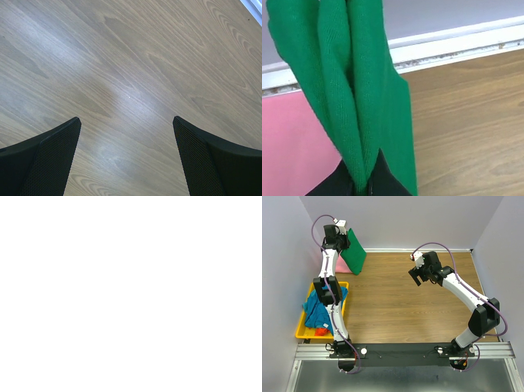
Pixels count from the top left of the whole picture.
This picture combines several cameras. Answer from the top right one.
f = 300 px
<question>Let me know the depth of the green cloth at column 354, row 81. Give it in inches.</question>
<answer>4.2 in.</answer>
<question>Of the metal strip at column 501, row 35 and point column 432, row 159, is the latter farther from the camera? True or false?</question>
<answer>False.</answer>
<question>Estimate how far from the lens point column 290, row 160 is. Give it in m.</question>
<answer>0.310 m.</answer>
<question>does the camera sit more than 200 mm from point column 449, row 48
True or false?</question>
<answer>True.</answer>
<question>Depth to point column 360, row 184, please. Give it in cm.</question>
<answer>9.4 cm.</answer>
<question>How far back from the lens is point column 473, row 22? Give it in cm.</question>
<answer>39.8 cm.</answer>
